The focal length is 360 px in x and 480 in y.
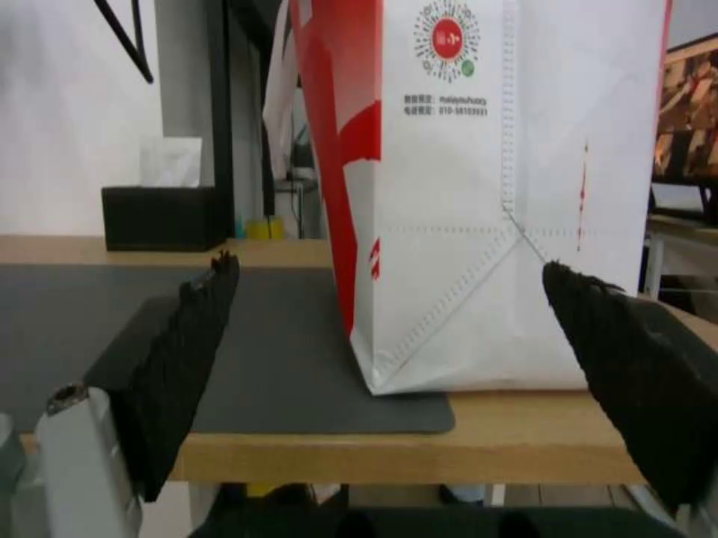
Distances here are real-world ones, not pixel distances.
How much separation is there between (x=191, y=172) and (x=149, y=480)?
2.557ft

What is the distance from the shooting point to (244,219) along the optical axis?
1237 millimetres

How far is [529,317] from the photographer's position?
10.38 inches

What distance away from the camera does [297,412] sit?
0.268 metres

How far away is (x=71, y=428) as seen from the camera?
6.2 cm

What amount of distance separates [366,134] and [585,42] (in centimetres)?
15.8

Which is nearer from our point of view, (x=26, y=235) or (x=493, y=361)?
(x=493, y=361)

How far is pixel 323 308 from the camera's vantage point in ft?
1.490

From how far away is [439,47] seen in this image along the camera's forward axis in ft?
0.801

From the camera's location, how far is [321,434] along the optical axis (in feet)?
0.811

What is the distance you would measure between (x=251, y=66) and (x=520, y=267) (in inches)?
47.63

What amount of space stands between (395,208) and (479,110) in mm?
77

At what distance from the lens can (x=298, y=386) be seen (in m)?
0.297

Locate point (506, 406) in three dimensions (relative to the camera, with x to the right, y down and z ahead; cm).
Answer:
(11.2, 7.6, 27.6)

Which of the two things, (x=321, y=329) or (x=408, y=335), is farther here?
(x=321, y=329)

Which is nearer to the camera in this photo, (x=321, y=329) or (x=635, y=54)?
(x=635, y=54)

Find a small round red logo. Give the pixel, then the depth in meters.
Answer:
(446, 38), 0.244 meters

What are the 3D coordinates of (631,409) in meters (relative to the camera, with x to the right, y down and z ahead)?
(0.064, 0.024, 0.085)
